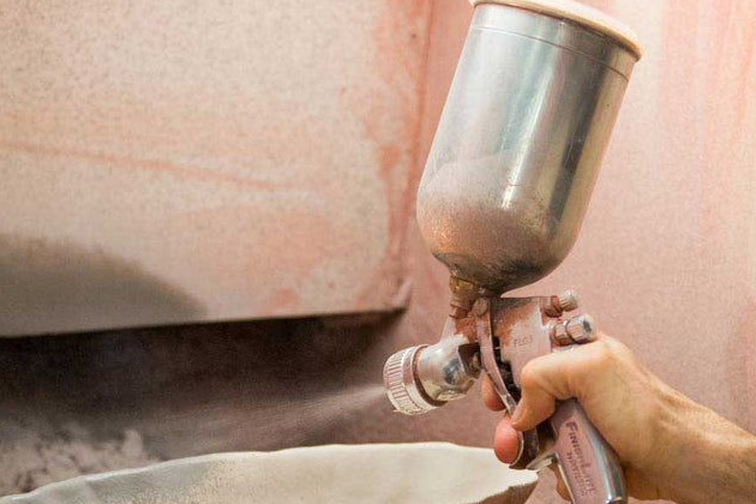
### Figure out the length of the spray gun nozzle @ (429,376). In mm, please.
56

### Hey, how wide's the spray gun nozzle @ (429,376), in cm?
3.9

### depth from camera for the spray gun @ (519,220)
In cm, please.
90.3

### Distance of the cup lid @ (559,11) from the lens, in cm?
89.3

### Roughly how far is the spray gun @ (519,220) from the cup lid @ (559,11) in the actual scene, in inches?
4.7

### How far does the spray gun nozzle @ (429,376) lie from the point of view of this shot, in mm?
949

